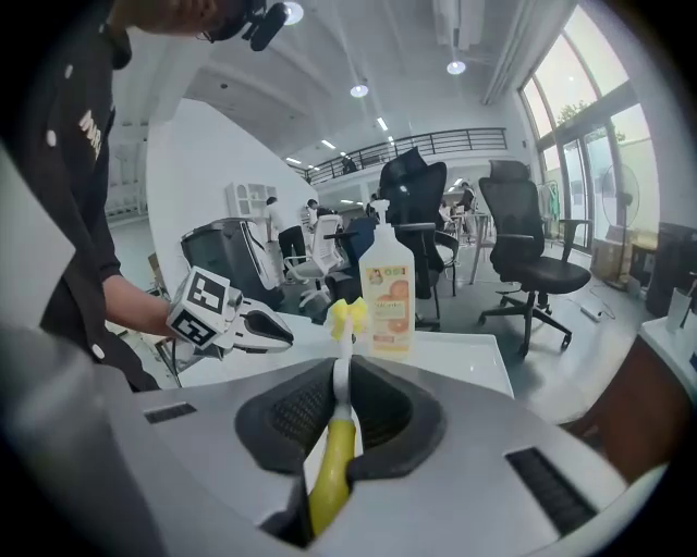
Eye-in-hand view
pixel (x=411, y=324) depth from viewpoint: 11.7in
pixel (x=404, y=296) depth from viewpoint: 11.2in
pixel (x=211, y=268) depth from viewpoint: 47.7in
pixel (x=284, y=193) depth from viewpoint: 132.1in
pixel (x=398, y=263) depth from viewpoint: 10.7in
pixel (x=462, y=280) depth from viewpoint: 74.8in
